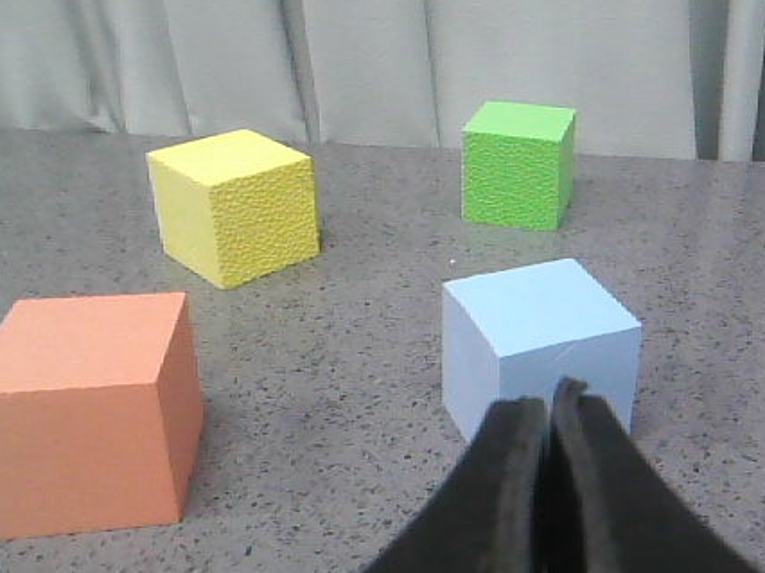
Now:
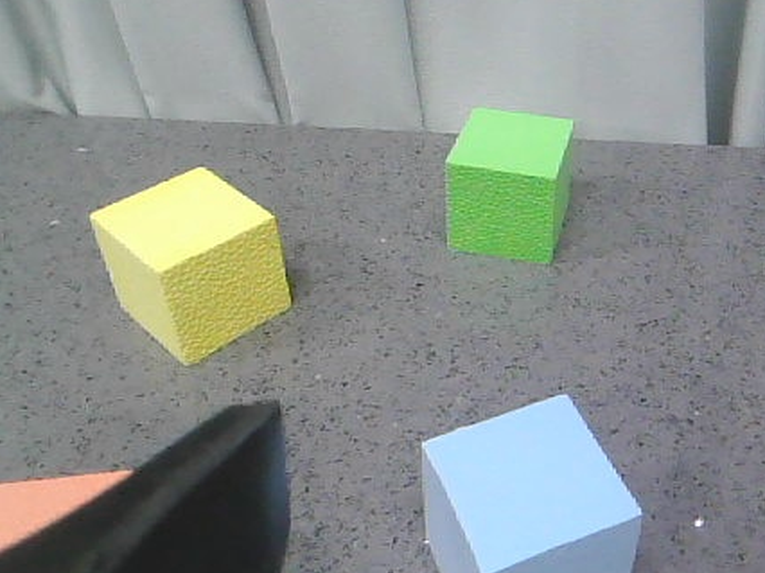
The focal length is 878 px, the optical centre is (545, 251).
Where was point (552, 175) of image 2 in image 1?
[556, 138]
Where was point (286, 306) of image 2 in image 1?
[314, 252]
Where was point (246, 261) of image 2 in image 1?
[283, 195]
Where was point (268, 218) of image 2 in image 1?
[305, 158]
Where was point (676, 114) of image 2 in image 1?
[667, 130]
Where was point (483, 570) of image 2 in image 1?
[500, 353]
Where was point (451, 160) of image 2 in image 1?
[467, 130]
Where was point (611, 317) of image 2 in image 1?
[612, 265]
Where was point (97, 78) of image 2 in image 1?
[149, 99]
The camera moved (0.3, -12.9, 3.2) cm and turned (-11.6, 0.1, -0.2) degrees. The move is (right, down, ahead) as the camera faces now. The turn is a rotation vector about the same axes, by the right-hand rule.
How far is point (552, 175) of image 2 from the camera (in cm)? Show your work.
In image 1: (556, 138)
Lens distortion: small
Corrected for the turn = (556, 138) rotated by (11.6, -0.1, 0.2) degrees = (556, -50)
Disparity in y = -50 - 175 = -225 px
Pixels from centre = -50 - 251 = -301 px
Depth = (focal length × move down - pixels from centre × move ahead) / disparity = (878 × (-12.9) - (-301) × 3.2) / (-225) = (-11326.2 - (-963.2)) / (-225) = -10363 / (-225) = 46.1 cm
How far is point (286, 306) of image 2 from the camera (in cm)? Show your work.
In image 1: (314, 252)
Lens distortion: small
Corrected for the turn = (314, 252) rotated by (11.6, -0.1, 0.2) degrees = (308, 71)
Disparity in y = 71 - 306 = -235 px
Pixels from centre = 71 - 251 = -180 px
Depth = (focal length × move down - pixels from centre × move ahead) / disparity = (878 × (-12.9) - (-180) × 3.2) / (-235) = (-11326.2 - (-576)) / (-235) = -10750.2 / (-235) = 45.7 cm
